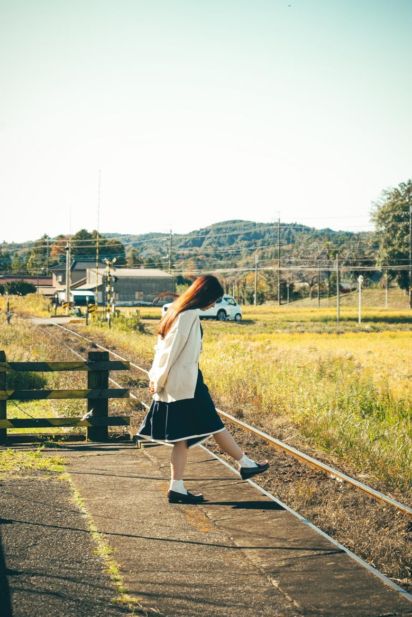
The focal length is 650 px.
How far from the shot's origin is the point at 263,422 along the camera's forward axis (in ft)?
31.9

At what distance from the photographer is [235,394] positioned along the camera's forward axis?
11586 mm

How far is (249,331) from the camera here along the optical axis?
32259mm

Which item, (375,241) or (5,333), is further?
(375,241)

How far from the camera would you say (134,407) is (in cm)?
1048

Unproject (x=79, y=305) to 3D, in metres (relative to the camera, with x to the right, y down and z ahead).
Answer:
(-14.80, -0.40, 76.11)

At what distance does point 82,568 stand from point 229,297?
4243cm

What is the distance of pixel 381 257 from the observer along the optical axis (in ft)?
251

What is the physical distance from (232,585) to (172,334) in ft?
6.75

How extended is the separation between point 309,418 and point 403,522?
3.88 meters

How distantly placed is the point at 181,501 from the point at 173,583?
5.24 feet

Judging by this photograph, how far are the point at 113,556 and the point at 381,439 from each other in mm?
4538

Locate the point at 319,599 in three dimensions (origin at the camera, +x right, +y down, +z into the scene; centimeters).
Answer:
(64, 164, 366)

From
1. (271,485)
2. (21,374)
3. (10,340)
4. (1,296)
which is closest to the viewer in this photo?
(271,485)

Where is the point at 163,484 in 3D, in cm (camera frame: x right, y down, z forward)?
(-39, 164, 604)

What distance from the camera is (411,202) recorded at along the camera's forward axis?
256 ft

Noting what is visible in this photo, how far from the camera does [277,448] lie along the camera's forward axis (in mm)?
7916

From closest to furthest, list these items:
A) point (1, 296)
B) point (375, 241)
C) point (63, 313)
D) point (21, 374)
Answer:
point (21, 374) → point (63, 313) → point (1, 296) → point (375, 241)

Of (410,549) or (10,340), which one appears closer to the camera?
(410,549)

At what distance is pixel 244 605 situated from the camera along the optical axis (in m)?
3.53

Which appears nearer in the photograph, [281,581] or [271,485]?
[281,581]

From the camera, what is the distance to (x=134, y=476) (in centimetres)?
628

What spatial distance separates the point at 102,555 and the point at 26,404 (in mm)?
8348
